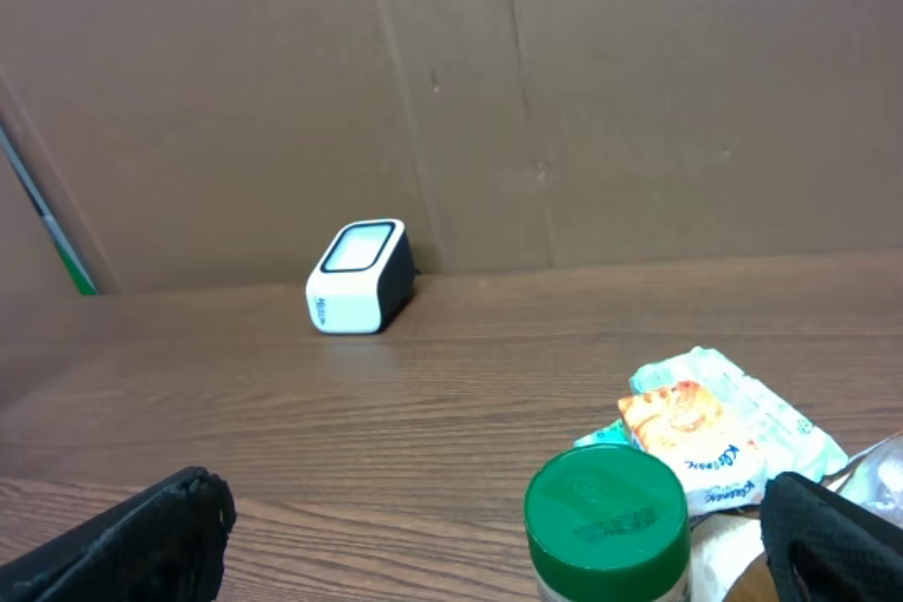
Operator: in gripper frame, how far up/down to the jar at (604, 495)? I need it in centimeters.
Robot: down: 9.3
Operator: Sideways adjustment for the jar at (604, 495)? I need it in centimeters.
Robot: right: 4.0
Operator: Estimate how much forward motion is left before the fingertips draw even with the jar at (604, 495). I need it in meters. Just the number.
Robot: 0.095
